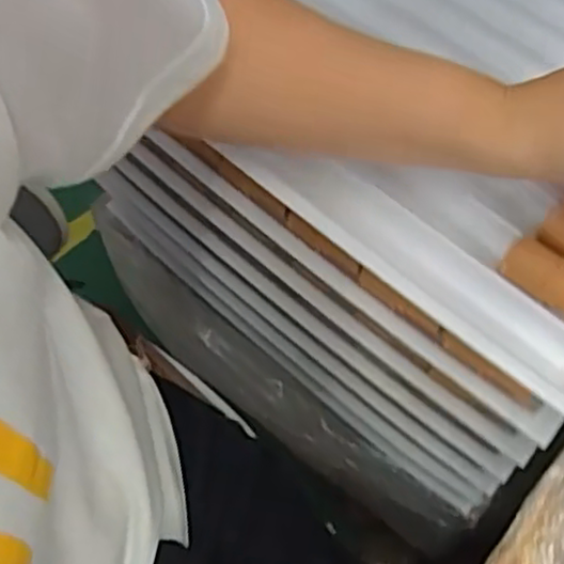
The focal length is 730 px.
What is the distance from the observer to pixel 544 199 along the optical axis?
0.387 metres

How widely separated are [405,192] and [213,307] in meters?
0.330

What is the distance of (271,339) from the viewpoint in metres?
0.638

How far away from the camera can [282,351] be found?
2.096 feet

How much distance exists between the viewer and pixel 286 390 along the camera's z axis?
26.78 inches

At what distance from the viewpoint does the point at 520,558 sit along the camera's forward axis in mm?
361

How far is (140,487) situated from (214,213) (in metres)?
0.208

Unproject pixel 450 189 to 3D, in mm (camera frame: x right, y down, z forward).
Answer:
(96, -53, 395)

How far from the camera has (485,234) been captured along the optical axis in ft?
1.255

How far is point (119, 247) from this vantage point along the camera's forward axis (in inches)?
30.35

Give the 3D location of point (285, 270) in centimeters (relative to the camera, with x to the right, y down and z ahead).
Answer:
(0.5, -0.9, 49.7)

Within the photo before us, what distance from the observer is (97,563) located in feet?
1.102

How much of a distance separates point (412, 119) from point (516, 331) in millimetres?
121

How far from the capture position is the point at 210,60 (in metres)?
0.309

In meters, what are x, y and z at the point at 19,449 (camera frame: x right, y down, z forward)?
(-0.073, 0.046, 0.226)

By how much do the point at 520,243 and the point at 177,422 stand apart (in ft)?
0.798
